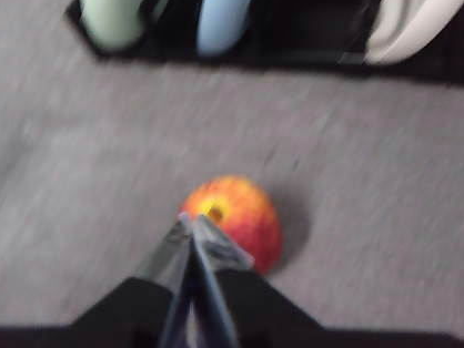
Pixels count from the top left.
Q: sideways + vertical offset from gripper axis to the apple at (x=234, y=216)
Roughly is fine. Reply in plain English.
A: To line the gripper up with the apple at (x=234, y=216) in its own frame, it should move 3 cm right and 10 cm down.
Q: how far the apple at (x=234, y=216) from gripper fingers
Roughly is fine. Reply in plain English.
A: From the end effector fingertips to the apple at (x=234, y=216) it is 21 cm.
